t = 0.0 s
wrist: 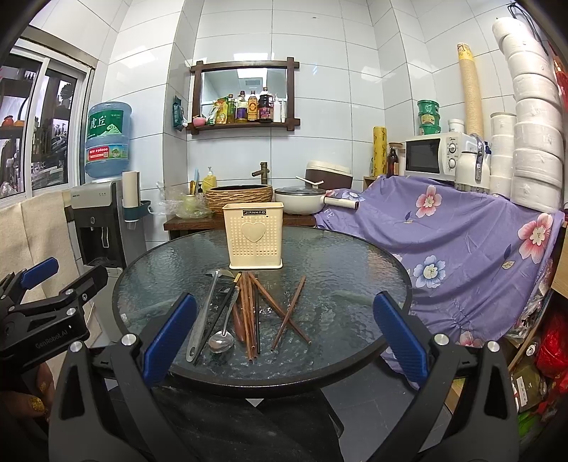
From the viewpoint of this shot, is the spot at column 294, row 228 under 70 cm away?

nope

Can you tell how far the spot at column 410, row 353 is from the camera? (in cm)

roughly 6.9 cm

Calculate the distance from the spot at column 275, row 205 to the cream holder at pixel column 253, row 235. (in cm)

roughly 9.4 cm

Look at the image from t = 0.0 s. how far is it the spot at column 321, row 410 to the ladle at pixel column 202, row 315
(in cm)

roughly 26.1 cm

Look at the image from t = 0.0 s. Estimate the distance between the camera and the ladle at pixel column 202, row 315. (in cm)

roughly 34.2 cm

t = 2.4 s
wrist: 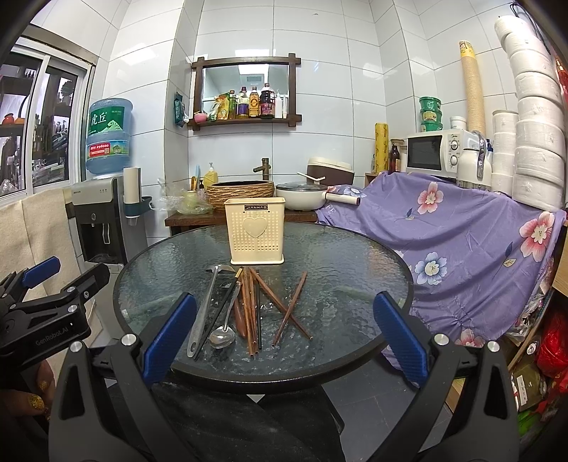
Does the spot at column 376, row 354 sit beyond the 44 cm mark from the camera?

nope

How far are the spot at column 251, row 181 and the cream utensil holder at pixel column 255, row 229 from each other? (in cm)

roughly 94.3 cm

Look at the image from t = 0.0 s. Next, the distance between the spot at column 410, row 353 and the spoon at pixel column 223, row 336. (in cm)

roughly 28.8 cm

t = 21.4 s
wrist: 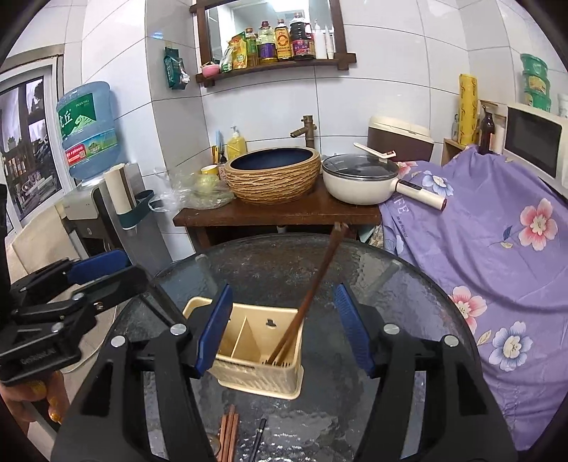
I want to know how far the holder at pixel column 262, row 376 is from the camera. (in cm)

roughly 20.4 cm

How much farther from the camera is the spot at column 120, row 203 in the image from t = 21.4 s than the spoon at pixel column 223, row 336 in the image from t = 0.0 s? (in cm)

33.4 cm

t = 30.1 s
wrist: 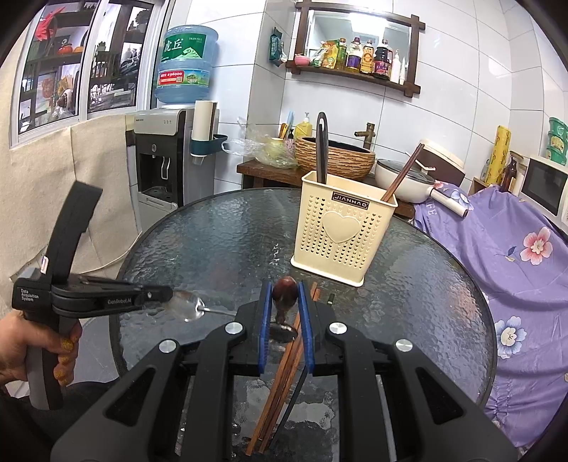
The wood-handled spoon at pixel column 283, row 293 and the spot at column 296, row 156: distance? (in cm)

roughly 93.4 cm

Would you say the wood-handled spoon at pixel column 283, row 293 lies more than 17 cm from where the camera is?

nope

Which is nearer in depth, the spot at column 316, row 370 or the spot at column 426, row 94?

the spot at column 316, row 370

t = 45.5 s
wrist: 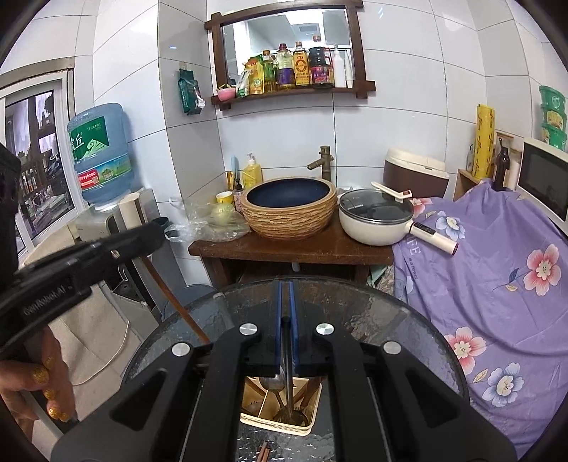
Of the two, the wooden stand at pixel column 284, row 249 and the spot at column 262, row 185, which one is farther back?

the spot at column 262, row 185

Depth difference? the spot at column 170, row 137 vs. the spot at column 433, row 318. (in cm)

roughly 16.9 cm

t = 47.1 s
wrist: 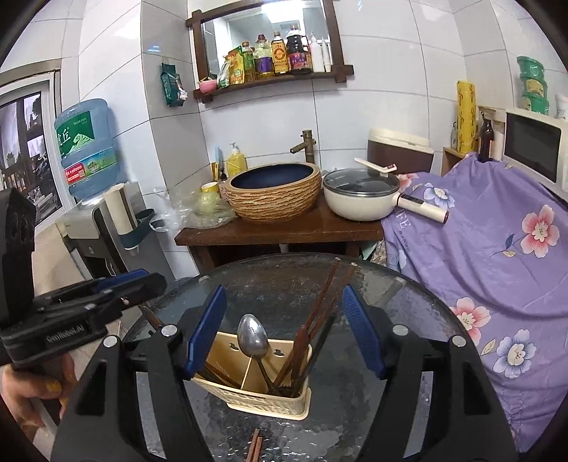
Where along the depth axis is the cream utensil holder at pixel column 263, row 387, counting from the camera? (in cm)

roughly 24.0 cm

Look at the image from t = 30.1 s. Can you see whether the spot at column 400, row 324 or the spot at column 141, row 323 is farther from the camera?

the spot at column 400, row 324

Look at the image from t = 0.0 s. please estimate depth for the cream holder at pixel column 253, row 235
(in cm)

roughly 52.0 cm

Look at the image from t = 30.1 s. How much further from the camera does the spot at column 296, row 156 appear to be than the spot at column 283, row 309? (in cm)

roughly 85.0 cm

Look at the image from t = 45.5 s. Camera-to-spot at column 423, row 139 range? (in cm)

roughly 85.7 cm

